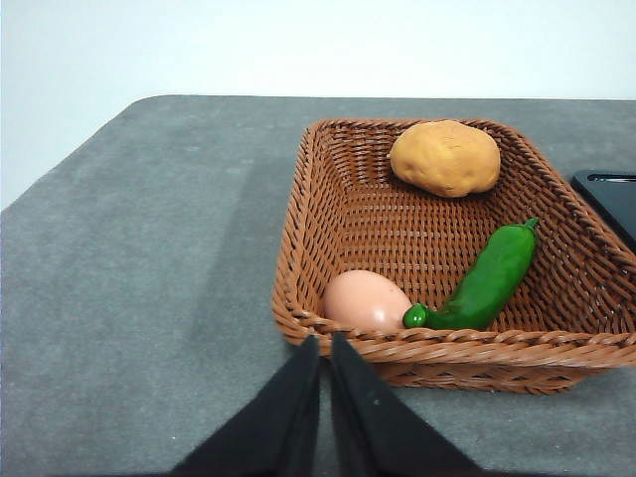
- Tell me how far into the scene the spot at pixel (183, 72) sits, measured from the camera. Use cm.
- around 68.4 centimetres
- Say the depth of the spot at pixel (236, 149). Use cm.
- around 52.6 centimetres
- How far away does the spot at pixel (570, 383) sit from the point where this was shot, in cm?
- around 23.5 centimetres
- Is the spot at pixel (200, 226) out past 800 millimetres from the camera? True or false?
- false
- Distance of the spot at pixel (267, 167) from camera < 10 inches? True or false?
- false
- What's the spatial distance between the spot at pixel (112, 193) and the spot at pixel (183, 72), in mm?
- around 328 millimetres
